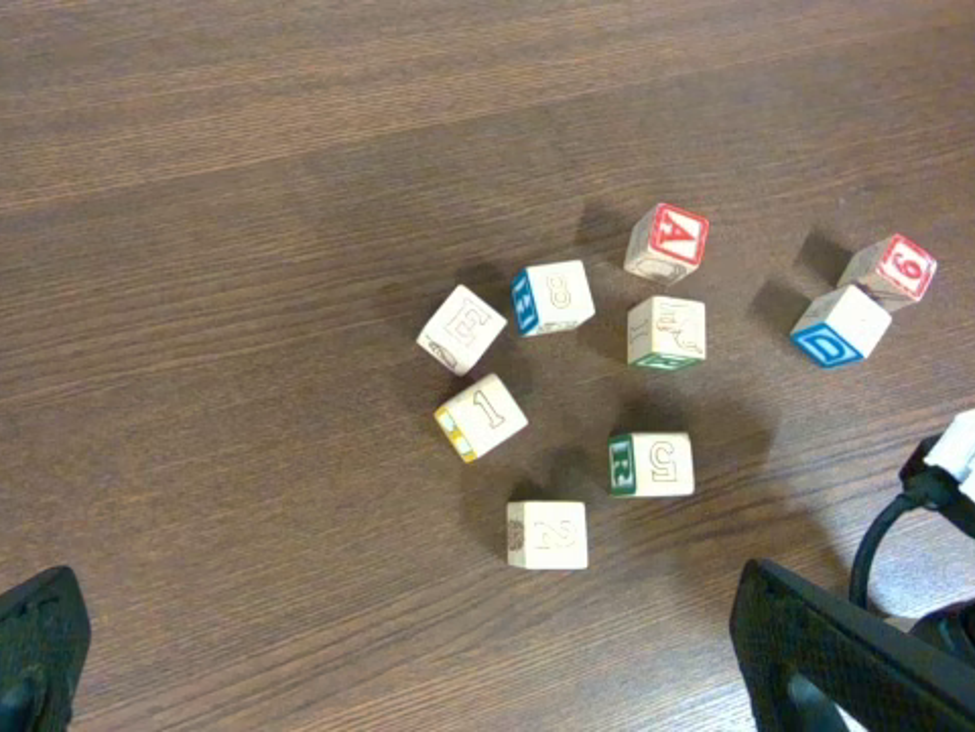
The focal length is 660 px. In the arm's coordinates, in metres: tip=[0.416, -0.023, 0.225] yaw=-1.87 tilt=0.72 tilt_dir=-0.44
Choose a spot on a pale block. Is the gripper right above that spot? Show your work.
Pale block: at (545, 521)
Going straight down, the gripper lands at: (353, 560)
Gap right in the picture: about 0.087 m
Gap up in the picture: about 0.019 m
Picture right, in the arm's axes = (cos(yaw), sin(yaw)) = (cos(-1.87), sin(-1.87)) = (-0.295, -0.956)
Picture up, in the arm's axes = (-sin(yaw), cos(yaw)) = (0.956, -0.295)
Move = gap right * picture right + gap up * picture up = 0.087 * (-0.295, -0.956) + 0.019 * (0.956, -0.295) = (-0.008, -0.089) m
Target = tip + move = (0.416, -0.023) + (-0.008, -0.089) = (0.408, -0.112) m
Distance to move = sqrt((-0.008)^2 + (-0.089)^2) = 0.089 m
Lined up (within 0.02 m)? 0.089 >= 0.02, so no
